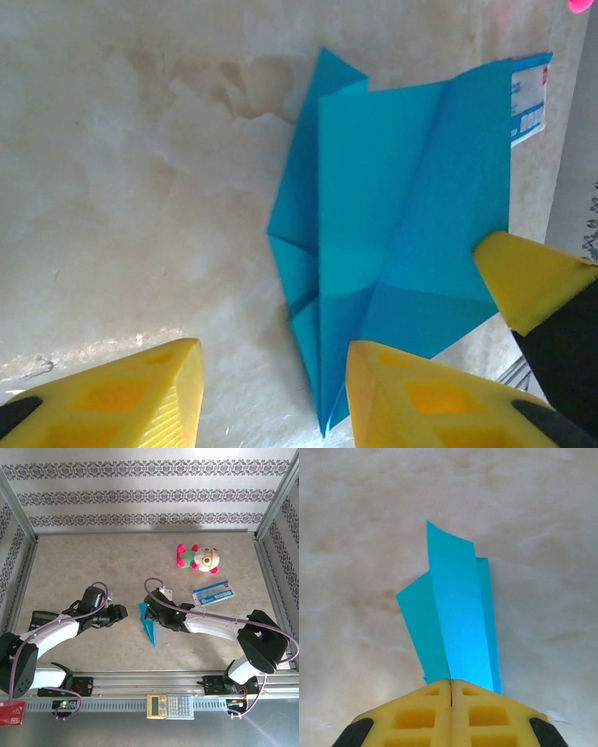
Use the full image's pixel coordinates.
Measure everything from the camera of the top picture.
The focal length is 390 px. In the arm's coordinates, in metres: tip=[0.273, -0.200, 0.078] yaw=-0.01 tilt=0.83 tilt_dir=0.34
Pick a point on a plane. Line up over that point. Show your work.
Plane: at (399, 231)
Spot straight below the gripper: (141, 286)
Error right in the image ≈ 0.109 m
Error up in the image ≈ 0.008 m
Image right, in the arm's axes = (cos(yaw), sin(yaw)) = (cos(-0.01), sin(-0.01)) = (1.000, -0.010)
Image up, in the arm's axes = (-sin(yaw), cos(yaw)) = (0.010, 1.000)
Move = error right × image right + error up × image up = 0.109 × (1.000, -0.010) + 0.008 × (0.010, 1.000) = (0.109, 0.007) m
New position = tip + move = (0.273, -0.200) + (0.109, 0.007) = (0.382, -0.193) m
Length of the move = √(0.109² + 0.007²) = 0.109 m
Lined up already (within 0.02 m)? 0.109 ≥ 0.02, so no
